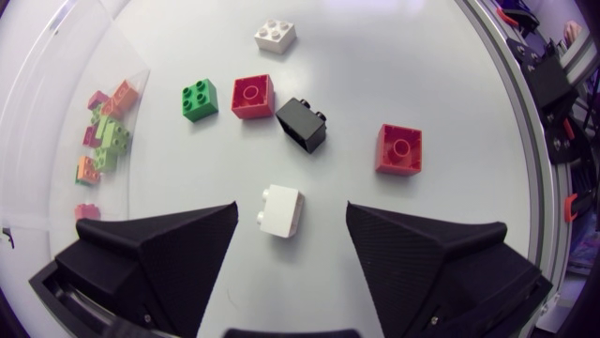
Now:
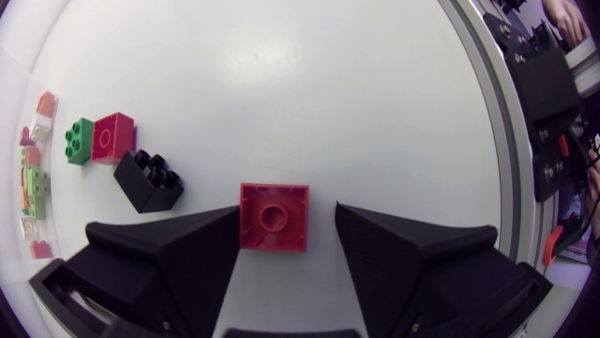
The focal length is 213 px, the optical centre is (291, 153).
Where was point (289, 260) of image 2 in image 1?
[404, 190]
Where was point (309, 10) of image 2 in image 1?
[398, 32]
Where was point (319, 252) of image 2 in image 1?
[422, 184]
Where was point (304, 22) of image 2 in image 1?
[396, 40]
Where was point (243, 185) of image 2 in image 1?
[384, 125]
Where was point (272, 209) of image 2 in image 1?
[401, 143]
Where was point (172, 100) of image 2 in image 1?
[311, 77]
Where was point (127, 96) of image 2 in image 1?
[260, 69]
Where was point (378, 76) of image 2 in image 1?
[445, 79]
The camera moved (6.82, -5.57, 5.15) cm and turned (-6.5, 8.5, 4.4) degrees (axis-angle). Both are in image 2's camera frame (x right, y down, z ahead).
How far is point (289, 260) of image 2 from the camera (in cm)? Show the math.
In image 1: (404, 190)
Lens distortion: too large to triangulate
Depth by eye ≈ 11.1 cm
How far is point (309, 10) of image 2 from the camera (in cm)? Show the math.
In image 1: (398, 32)
Lens distortion: too large to triangulate
Depth by eye ≈ 13.9 cm
